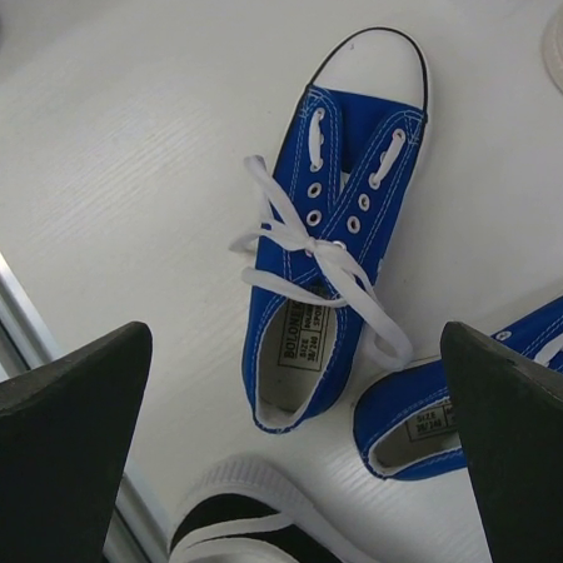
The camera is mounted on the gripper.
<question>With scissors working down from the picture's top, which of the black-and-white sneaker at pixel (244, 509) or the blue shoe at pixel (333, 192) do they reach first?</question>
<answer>the blue shoe</answer>
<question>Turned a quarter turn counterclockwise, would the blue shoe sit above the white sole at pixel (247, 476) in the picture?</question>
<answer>yes</answer>
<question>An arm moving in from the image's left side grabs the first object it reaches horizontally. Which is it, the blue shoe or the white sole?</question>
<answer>the white sole</answer>
